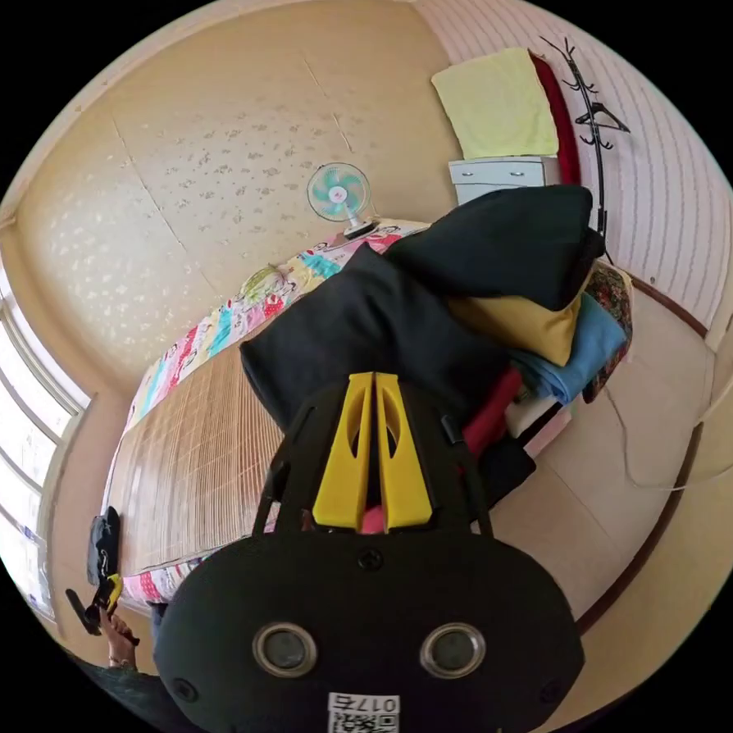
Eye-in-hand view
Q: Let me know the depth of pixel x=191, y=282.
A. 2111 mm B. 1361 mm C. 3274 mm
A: B
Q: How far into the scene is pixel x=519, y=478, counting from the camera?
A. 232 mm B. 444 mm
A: A
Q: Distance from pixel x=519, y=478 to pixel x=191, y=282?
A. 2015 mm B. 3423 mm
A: A
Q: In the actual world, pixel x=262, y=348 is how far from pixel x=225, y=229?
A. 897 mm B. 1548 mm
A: B
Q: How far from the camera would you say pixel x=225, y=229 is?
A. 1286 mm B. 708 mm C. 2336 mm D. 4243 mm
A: A
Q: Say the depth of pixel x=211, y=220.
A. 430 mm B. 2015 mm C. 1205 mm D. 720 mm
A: C
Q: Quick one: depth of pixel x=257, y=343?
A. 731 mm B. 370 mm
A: B
